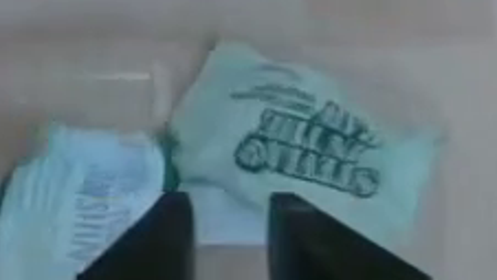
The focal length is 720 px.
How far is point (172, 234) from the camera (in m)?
0.09
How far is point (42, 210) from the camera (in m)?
0.13
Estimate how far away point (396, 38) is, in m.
0.16
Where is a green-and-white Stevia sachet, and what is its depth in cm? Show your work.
Location: (273, 135)
Opposite edges: (180, 101), (422, 189)
Size in pixels = sqrt((422 - 180)**2 + (189 - 101)**2) = 258 px
Actual size ~ 5.6 cm
Distance = focal length * actual size / size in pixels = 720 * 5.6 / 258 = 15.6 cm
